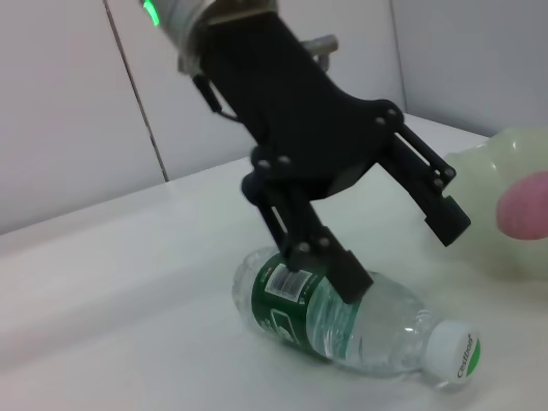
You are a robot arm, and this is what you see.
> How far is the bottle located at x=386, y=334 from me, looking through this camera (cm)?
35.8
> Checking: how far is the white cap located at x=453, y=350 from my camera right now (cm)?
33.0
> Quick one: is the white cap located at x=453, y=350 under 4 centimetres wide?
yes
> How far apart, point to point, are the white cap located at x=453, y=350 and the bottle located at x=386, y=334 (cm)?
4.3
